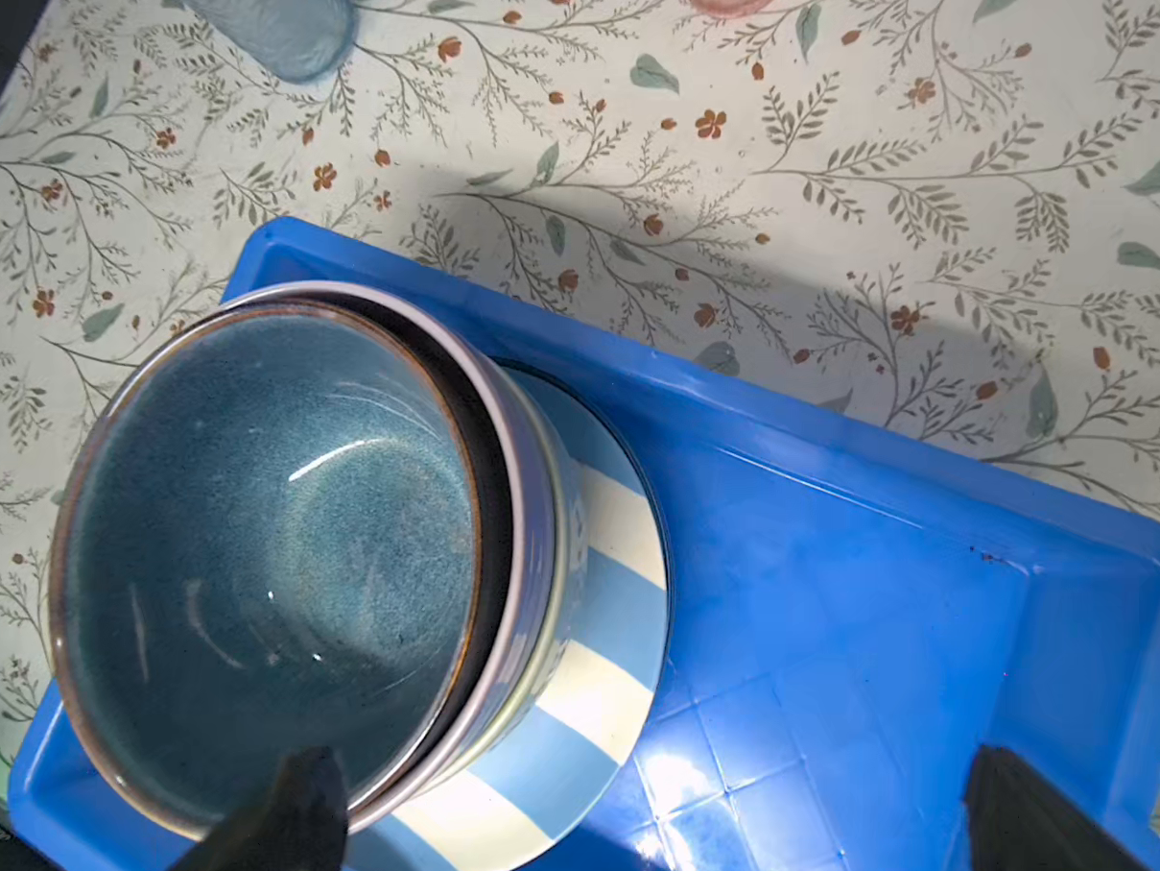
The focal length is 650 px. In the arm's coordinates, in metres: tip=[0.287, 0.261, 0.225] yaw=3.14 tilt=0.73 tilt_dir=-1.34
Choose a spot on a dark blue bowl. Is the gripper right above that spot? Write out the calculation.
Dark blue bowl: pixel (272, 542)
Going straight down, the gripper lands at: (747, 651)
Gap right in the picture ≈ -0.169 m
Gap up in the picture ≈ 0.043 m
Picture right, in the arm's axes = (cos(yaw), sin(yaw)) = (cos(3.14), sin(3.14)) = (-1.000, 0.002)
Picture up, in the arm's axes = (-sin(yaw), cos(yaw)) = (-0.002, -1.000)
Move = gap right × picture right + gap up × picture up = -0.169 × (-1.000, 0.002) + 0.043 × (-0.002, -1.000) = (0.169, -0.043) m
Target = tip + move = (0.287, 0.261) + (0.169, -0.043) = (0.456, 0.218) m
Distance to move = √(0.169² + (-0.043)²) = 0.174 m
Lined up (within 0.02 m)? 0.174 ≥ 0.02, so no
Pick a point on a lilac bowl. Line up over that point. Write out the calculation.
Lilac bowl: pixel (532, 494)
Going straight down, the gripper lands at: (747, 651)
Gap right in the picture ≈ -0.049 m
Gap up in the picture ≈ 0.051 m
Picture right, in the arm's axes = (cos(yaw), sin(yaw)) = (cos(3.14), sin(3.14)) = (-1.000, 0.002)
Picture up, in the arm's axes = (-sin(yaw), cos(yaw)) = (-0.002, -1.000)
Move = gap right × picture right + gap up × picture up = -0.049 × (-1.000, 0.002) + 0.051 × (-0.002, -1.000) = (0.049, -0.051) m
Target = tip + move = (0.287, 0.261) + (0.049, -0.051) = (0.336, 0.210) m
Distance to move = √(0.049² + (-0.051)²) = 0.071 m
Already lined up (within 0.02 m)? 0.071 ≥ 0.02, so no
